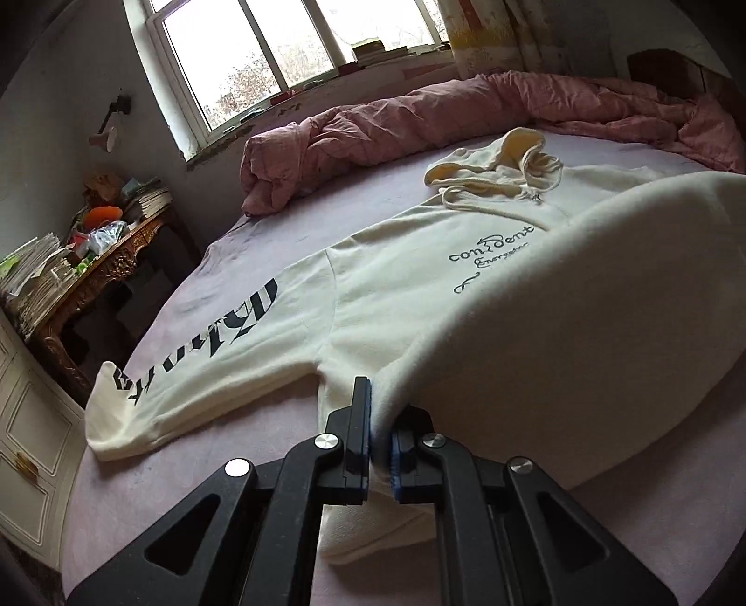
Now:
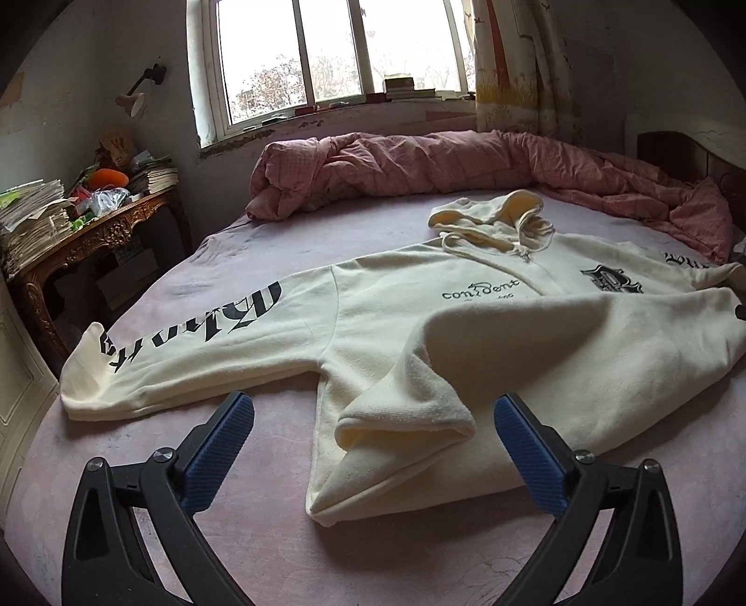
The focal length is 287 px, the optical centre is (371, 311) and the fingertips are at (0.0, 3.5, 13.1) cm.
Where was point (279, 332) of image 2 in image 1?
[277, 334]
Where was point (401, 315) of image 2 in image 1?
[404, 290]
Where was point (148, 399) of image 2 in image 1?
[161, 429]
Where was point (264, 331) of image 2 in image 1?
[263, 335]
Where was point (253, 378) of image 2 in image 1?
[255, 389]
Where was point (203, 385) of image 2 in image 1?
[209, 406]
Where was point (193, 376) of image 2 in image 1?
[199, 398]
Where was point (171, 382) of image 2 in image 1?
[180, 408]
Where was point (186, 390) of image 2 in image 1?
[194, 413]
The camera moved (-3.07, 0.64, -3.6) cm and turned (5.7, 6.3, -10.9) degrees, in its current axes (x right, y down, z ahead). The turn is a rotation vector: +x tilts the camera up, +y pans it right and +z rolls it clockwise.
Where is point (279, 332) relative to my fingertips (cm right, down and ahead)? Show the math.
Match in image 1: (277, 334)
Lens distortion: small
Without the rotation = (277, 334) rotated by (-5.7, -6.3, 10.9) degrees = (234, 342)
Shift in x = 234 - 279 = -45 px
Pixels from centre = 234 - 371 = -137 px
Depth = (focal length * move right - pixels from centre * move ahead) / shift = (287 * (-3.07) - (-137) * (-3.6)) / (-45) = (-881.09 - 493.2) / (-45) = -1374.29 / (-45) = 30.5 cm
Right of the camera ~ -10.1 cm
Down from the camera ~ 2.3 cm
Offset = (right, down, depth) - fingertips = (-10.1, 2.3, 30.5) - (0.0, 3.5, 13.1) = (-10.1, -1.2, 17.4) cm
If I closed now, would that point be between the fingertips? no
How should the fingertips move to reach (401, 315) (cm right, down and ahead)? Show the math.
Match in image 1: (404, 290)
Lens distortion: small
Without the rotation = (404, 290) rotated by (-5.7, -6.3, 10.9) degrees = (373, 322)
Shift in x = 373 - 401 = -28 px
Pixels from centre = 373 - 371 = 2 px
Depth = (focal length * move right - pixels from centre * move ahead) / shift = (287 * (-3.07) - 2 * (-3.6)) / (-28) = (-881.09 - (-7.2)) / (-28) = -873.89 / (-28) = 31.2 cm
Right of the camera = (x - centre x) * depth / focal length = (401 - 371) * 31.2 / 287 = 3.3 cm
Down from the camera = (y - centre y) * depth / focal length = (315 - 311) * 31.2 / 287 = 0.4 cm
Offset = (right, down, depth) - fingertips = (3.3, 0.4, 31.2) - (0.0, 3.5, 13.1) = (3.3, -3.1, 18.1) cm
If I closed now, would that point be between the fingertips? no
